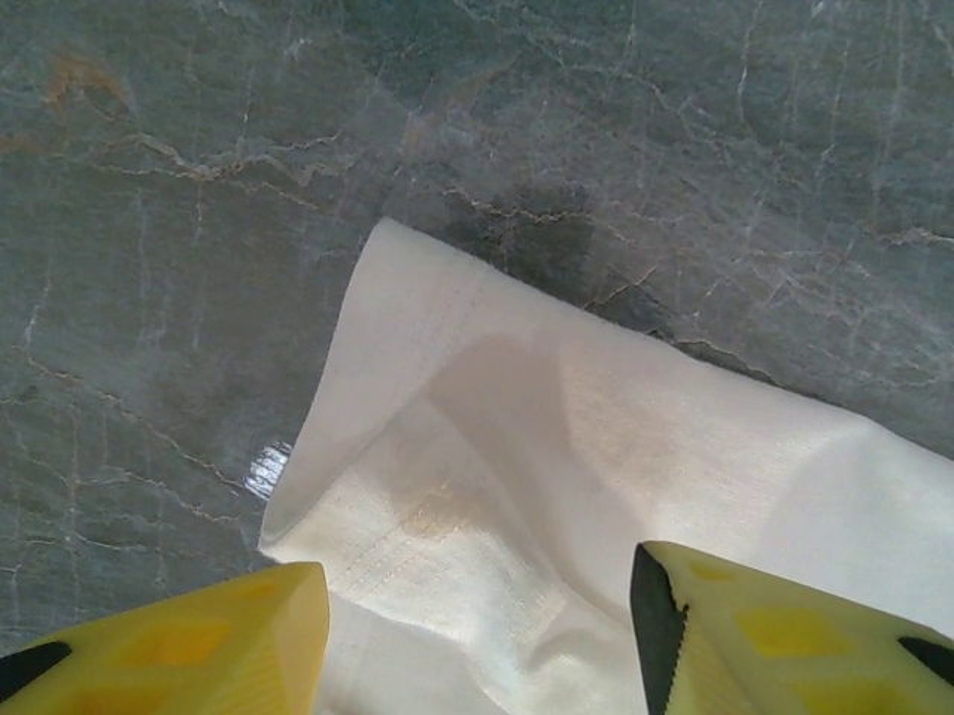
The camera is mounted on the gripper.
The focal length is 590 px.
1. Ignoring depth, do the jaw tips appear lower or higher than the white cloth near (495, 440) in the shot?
lower
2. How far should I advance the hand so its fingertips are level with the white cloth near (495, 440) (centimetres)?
2.4 centimetres
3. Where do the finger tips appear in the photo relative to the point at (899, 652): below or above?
above
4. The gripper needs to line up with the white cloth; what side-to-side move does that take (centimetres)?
0.3 centimetres right
